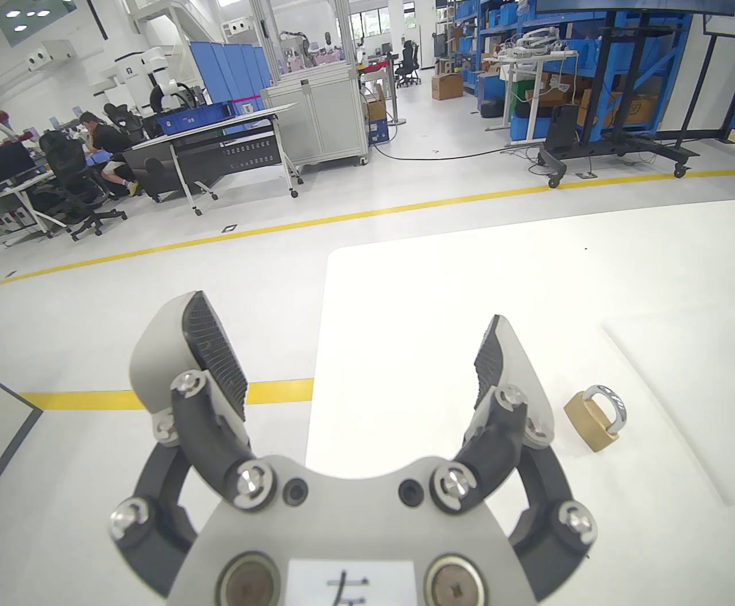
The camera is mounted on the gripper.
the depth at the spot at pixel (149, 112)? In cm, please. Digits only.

281.8

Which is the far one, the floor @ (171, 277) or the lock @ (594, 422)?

floor

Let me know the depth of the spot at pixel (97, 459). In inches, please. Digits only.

42.3

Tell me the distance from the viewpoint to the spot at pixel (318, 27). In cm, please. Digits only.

249.2

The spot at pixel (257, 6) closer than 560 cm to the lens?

Yes

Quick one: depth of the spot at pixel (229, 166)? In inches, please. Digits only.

101.1

